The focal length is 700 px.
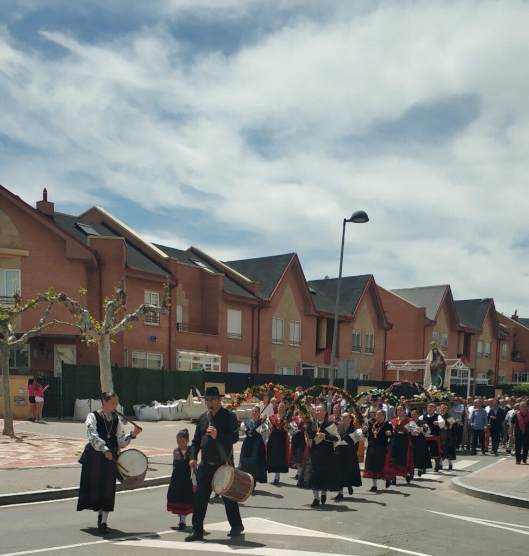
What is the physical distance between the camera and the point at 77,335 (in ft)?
102

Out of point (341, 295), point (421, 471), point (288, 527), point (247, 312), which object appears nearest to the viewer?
point (288, 527)

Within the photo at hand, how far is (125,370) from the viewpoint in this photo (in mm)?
29062

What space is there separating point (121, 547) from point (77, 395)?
66.6 feet

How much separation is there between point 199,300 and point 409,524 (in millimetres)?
30072

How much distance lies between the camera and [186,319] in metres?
38.5

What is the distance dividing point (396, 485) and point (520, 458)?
5.83 meters

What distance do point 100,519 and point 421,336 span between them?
48242mm

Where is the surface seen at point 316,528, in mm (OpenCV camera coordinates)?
(696, 3362, 9375)

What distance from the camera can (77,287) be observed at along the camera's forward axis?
31328mm

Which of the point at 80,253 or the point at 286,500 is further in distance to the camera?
the point at 80,253

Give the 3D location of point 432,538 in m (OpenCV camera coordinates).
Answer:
(2.13, 3.31, 8.88)

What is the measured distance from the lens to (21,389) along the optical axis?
1025 inches

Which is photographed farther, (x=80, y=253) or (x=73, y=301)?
(x=80, y=253)

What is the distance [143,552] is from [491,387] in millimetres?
41424

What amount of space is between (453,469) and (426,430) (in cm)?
229

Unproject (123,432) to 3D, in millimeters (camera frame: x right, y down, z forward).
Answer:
(-1860, 2040, 9227)

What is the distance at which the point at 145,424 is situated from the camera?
2625 centimetres

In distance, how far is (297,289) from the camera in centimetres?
4462

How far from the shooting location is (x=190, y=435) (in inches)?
933

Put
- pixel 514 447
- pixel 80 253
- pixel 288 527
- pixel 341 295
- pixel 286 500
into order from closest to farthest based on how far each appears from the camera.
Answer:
1. pixel 288 527
2. pixel 286 500
3. pixel 514 447
4. pixel 80 253
5. pixel 341 295

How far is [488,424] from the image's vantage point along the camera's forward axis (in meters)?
23.6
